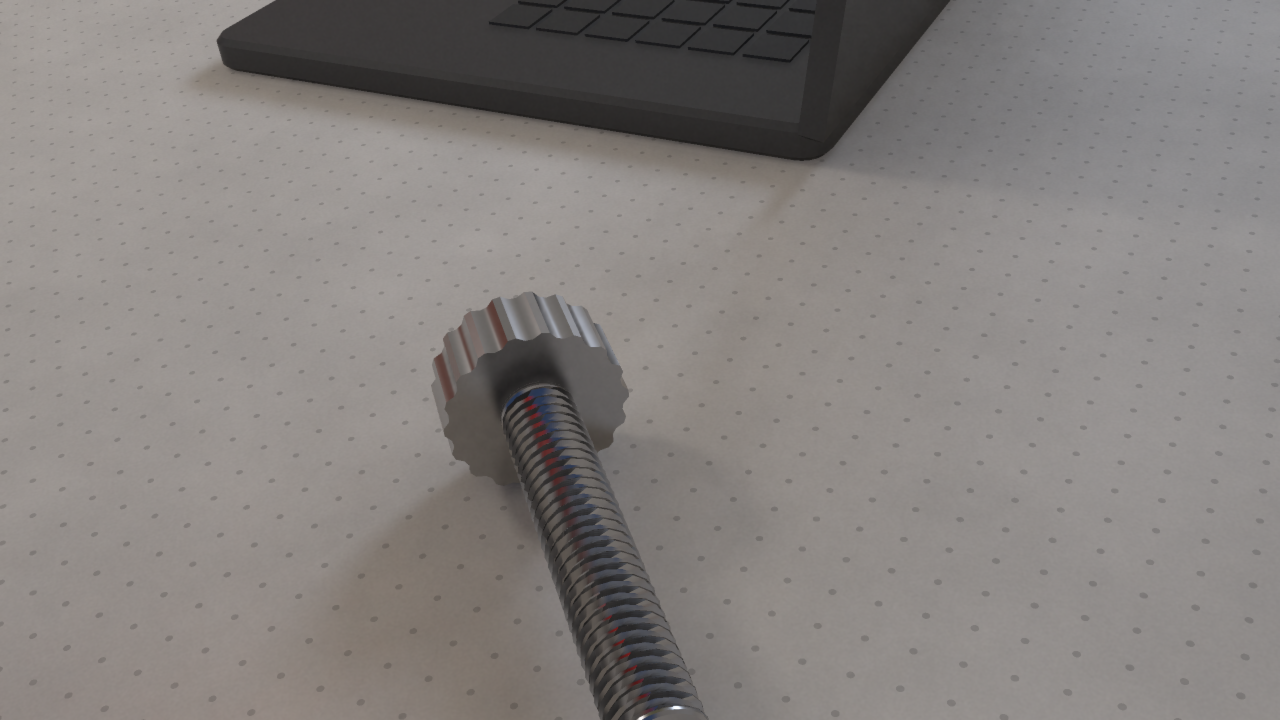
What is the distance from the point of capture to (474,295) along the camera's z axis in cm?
33.8

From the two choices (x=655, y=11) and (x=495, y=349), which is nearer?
(x=495, y=349)

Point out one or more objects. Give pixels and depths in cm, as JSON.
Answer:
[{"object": "bolt", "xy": [534, 415], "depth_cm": 25.5}]

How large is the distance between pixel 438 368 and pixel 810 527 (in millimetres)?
81

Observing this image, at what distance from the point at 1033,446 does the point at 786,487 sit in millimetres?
52

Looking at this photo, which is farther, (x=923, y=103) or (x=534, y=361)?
(x=923, y=103)

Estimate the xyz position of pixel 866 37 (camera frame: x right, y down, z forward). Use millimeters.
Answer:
(64, -92, 374)

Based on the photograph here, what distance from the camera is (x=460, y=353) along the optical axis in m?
0.26

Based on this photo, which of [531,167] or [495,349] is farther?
[531,167]

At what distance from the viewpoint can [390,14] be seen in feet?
1.53

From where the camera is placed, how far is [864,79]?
0.39 meters

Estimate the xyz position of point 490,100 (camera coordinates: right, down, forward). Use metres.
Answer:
(-0.048, -0.083, 0.419)

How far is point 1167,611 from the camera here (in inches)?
9.26

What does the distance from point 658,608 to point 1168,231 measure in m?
0.19

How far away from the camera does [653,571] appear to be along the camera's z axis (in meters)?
0.25

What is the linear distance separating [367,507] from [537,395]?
0.05 m

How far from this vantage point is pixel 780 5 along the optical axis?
0.44 meters

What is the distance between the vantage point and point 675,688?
20.1 cm
